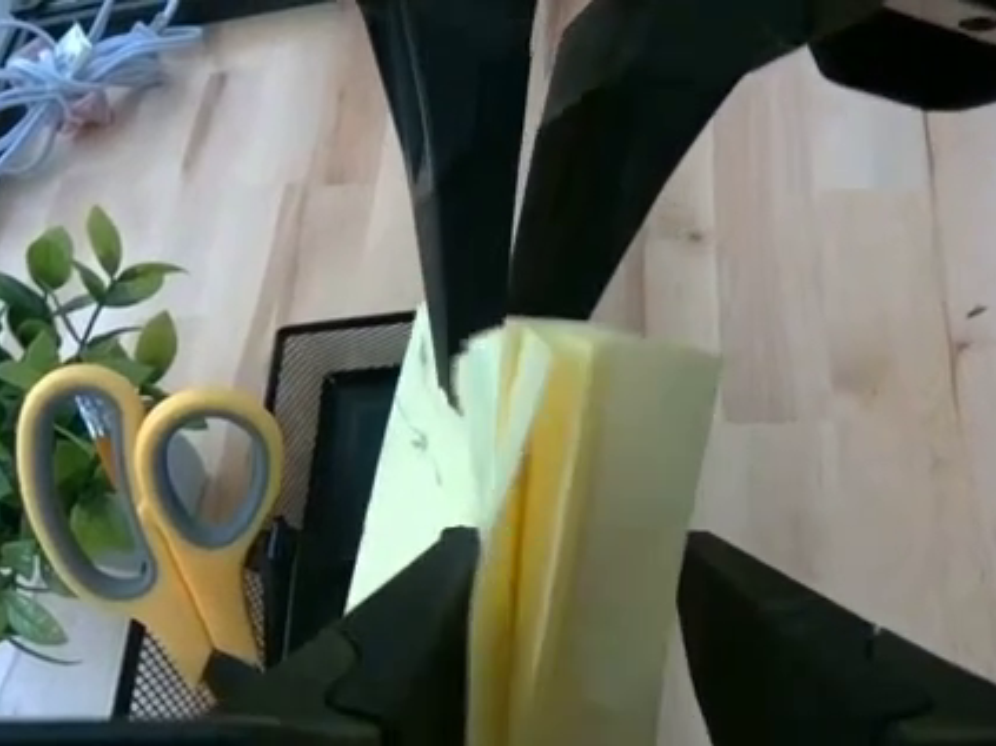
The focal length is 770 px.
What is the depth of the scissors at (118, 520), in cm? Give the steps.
Real size ≈ 6.0 cm
Endpoints: (28, 510), (252, 537)
Size in pixels = √((252 − 28)² + (537 − 510)²) = 226 px
Distance from the camera = focal length × real size ÷ size in pixels = 770 × 6.0 ÷ 226 = 20.4 cm
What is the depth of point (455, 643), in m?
0.081
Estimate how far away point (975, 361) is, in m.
0.300
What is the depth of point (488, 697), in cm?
8.5
